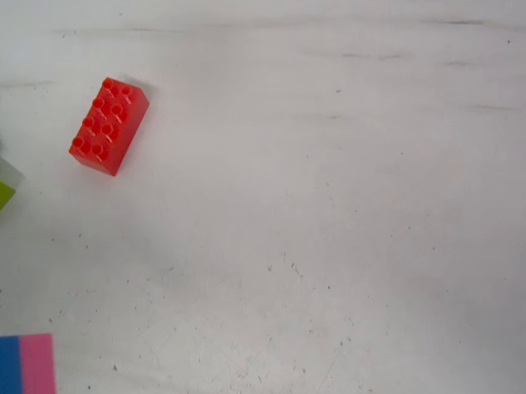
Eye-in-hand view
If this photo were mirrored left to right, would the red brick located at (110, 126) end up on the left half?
no

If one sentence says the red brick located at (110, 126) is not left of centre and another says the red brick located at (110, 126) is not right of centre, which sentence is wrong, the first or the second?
the first

